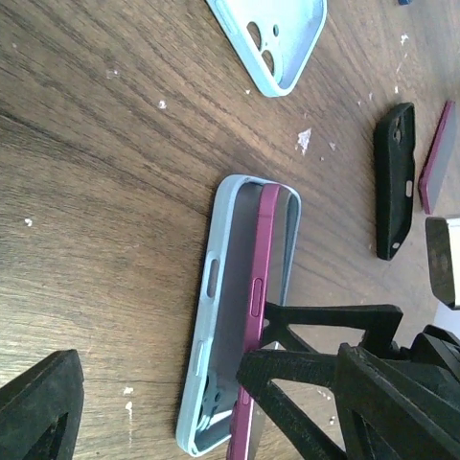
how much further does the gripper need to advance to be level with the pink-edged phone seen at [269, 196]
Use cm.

9.6 centimetres along the approach axis.

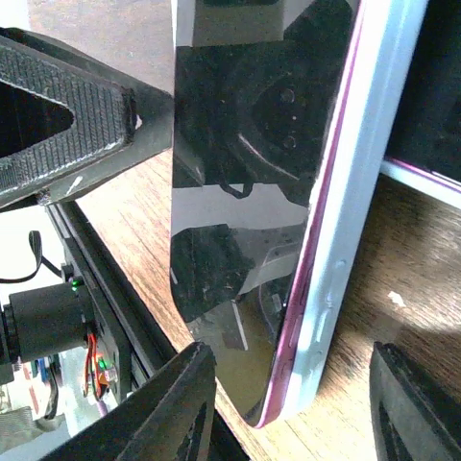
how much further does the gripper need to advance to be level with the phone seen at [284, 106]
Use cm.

1.3 centimetres along the approach axis.

